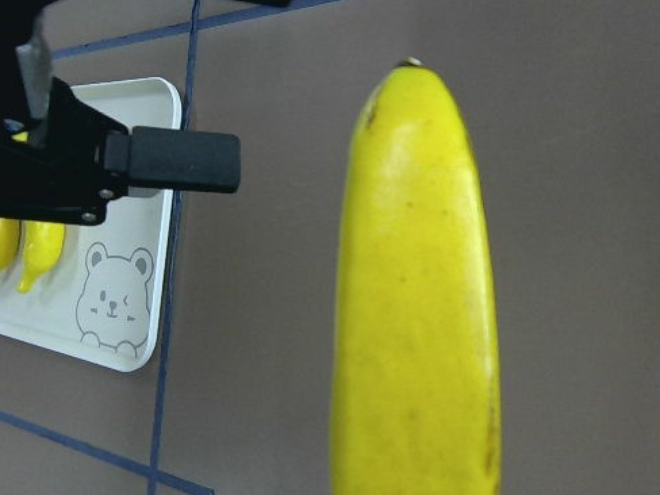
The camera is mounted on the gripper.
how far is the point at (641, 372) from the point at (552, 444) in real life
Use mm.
66
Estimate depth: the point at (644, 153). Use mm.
341
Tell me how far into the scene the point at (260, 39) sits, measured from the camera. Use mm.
515
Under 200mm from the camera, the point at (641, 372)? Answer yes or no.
no
